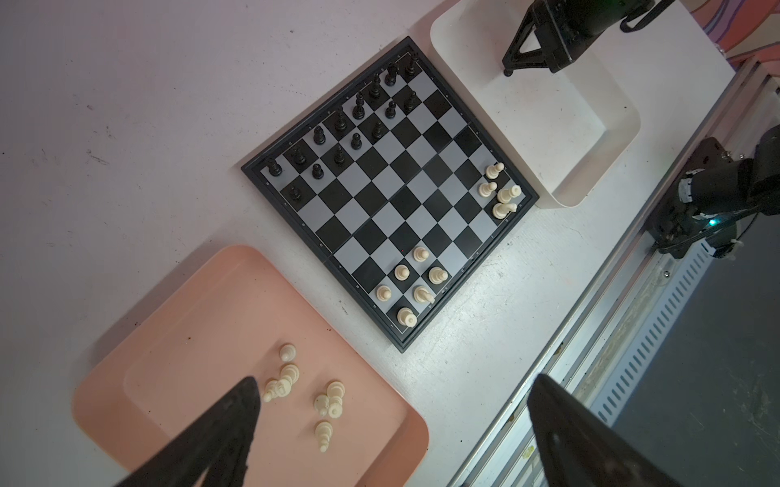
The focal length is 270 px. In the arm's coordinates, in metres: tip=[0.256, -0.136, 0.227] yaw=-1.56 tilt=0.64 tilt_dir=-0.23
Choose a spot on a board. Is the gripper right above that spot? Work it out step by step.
Board: at (399, 198)
Where the gripper would land: (354, 319)
Error right in the image ≈ 0.047 m
Error up in the image ≈ 0.127 m
Image right, in the arm's axes = (cos(yaw), sin(yaw)) = (cos(-1.56), sin(-1.56)) = (0.011, -1.000)
Image up, in the arm's axes = (-sin(yaw), cos(yaw)) = (1.000, 0.011)
Move = error right · image right + error up · image up = 0.047 · (0.011, -1.000) + 0.127 · (1.000, 0.011) = (0.128, -0.046) m
Goal = tip + move = (0.256, -0.136) + (0.128, -0.046) = (0.384, -0.182) m
Length of the move = √(0.128² + (-0.046)²) = 0.136 m
Lined up (within 0.02 m)? 0.136 ≥ 0.02, so no
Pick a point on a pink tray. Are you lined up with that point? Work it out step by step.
Pink tray: at (215, 333)
Where the gripper would land: (354, 319)
Error right in the image ≈ -0.141 m
Error up in the image ≈ -0.008 m
Image right, in the arm's axes = (cos(yaw), sin(yaw)) = (cos(-1.56), sin(-1.56)) = (0.011, -1.000)
Image up, in the arm's axes = (-sin(yaw), cos(yaw)) = (1.000, 0.011)
Move = error right · image right + error up · image up = -0.141 · (0.011, -1.000) + (-0.008) · (1.000, 0.011) = (-0.010, 0.141) m
Goal = tip + move = (0.256, -0.136) + (-0.010, 0.141) = (0.246, 0.005) m
Length of the move = √((-0.010)² + 0.141²) = 0.141 m
Lined up (within 0.02 m)? 0.141 ≥ 0.02, so no
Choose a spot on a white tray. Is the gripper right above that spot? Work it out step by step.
White tray: at (562, 120)
Where the gripper would land: (354, 319)
Error right in the image ≈ 0.289 m
Error up in the image ≈ 0.251 m
Image right, in the arm's axes = (cos(yaw), sin(yaw)) = (cos(-1.56), sin(-1.56)) = (0.011, -1.000)
Image up, in the arm's axes = (-sin(yaw), cos(yaw)) = (1.000, 0.011)
Move = error right · image right + error up · image up = 0.289 · (0.011, -1.000) + 0.251 · (1.000, 0.011) = (0.254, -0.286) m
Goal = tip + move = (0.256, -0.136) + (0.254, -0.286) = (0.510, -0.422) m
Length of the move = √(0.254² + (-0.286)²) = 0.383 m
Lined up (within 0.02 m)? 0.383 ≥ 0.02, so no
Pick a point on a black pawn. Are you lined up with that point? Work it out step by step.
Black pawn: at (318, 129)
Where the gripper would land: (354, 319)
Error right in the image ≈ -0.043 m
Error up in the image ≈ 0.190 m
Image right, in the arm's axes = (cos(yaw), sin(yaw)) = (cos(-1.56), sin(-1.56)) = (0.011, -1.000)
Image up, in the arm's axes = (-sin(yaw), cos(yaw)) = (1.000, 0.011)
Move = error right · image right + error up · image up = -0.043 · (0.011, -1.000) + 0.190 · (1.000, 0.011) = (0.190, 0.045) m
Goal = tip + move = (0.256, -0.136) + (0.190, 0.045) = (0.446, -0.091) m
Length of the move = √(0.190² + 0.045²) = 0.195 m
Lined up (within 0.02 m)? 0.195 ≥ 0.02, so no
